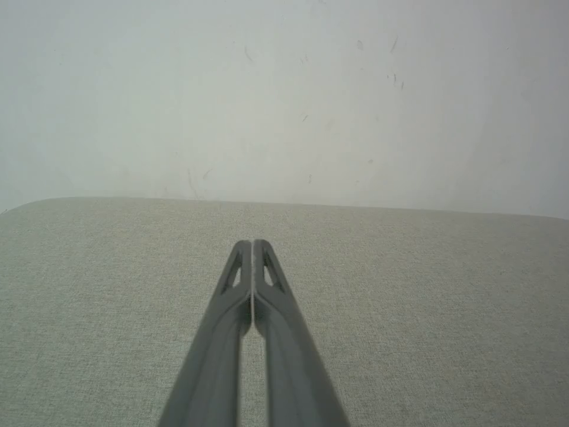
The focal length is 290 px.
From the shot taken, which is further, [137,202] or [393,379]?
[137,202]

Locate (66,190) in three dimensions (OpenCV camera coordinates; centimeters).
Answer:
(-50.4, -5.5, 63.2)

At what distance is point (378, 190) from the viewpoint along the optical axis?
0.692 meters

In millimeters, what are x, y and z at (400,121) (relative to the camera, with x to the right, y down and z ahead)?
(237, -188, 618)

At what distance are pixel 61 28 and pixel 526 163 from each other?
99.1 cm

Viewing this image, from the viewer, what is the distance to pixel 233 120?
591mm

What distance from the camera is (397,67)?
22.34 inches

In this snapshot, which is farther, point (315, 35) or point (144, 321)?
point (315, 35)

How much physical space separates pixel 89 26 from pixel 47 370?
560 millimetres

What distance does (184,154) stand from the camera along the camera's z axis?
2.021ft

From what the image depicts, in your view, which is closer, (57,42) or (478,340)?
(478,340)

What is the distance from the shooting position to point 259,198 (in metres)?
0.680

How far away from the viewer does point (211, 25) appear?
0.507 meters

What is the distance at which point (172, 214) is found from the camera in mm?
428

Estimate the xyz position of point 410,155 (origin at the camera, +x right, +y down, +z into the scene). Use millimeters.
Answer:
(273, -125, 657)

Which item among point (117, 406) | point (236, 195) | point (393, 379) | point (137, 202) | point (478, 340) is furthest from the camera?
point (236, 195)

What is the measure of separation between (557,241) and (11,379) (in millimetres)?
705

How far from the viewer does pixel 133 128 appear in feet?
1.907

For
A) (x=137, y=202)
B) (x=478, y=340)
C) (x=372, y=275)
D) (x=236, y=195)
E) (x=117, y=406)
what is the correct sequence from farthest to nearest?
(x=236, y=195)
(x=137, y=202)
(x=372, y=275)
(x=478, y=340)
(x=117, y=406)

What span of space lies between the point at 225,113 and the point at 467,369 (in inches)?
21.54

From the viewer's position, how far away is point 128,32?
1.637ft

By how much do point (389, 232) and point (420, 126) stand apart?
0.315 m

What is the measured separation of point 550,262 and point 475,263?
0.125 meters
